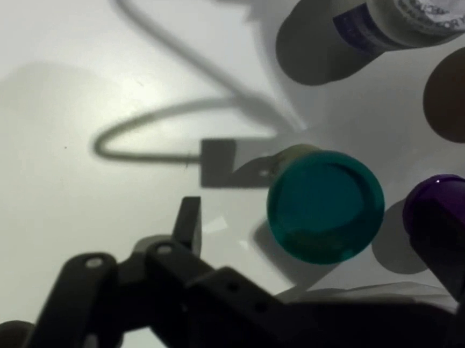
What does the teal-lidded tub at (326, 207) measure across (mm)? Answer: 51 millimetres
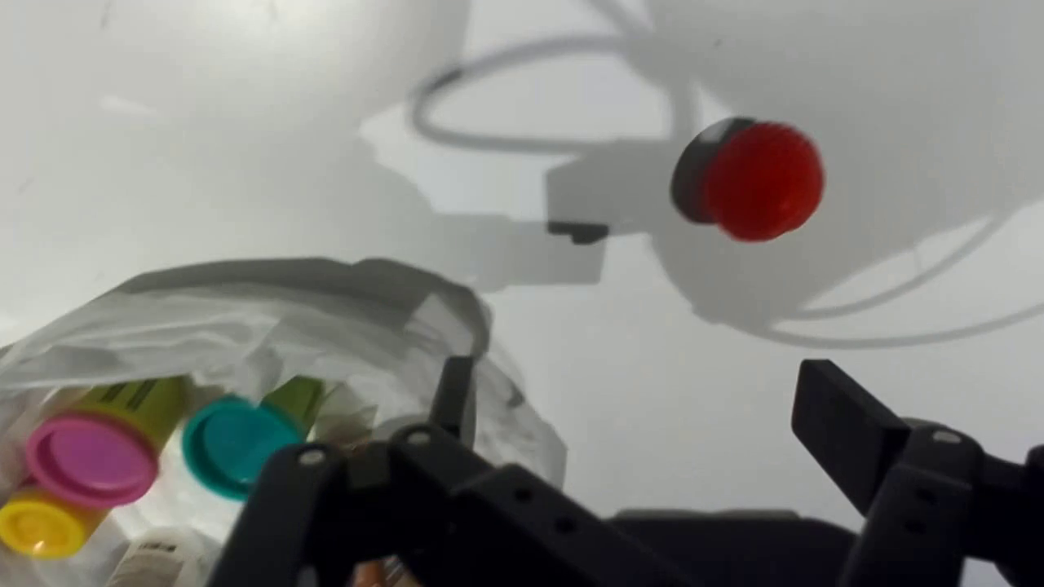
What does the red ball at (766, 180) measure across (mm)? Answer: 47 millimetres
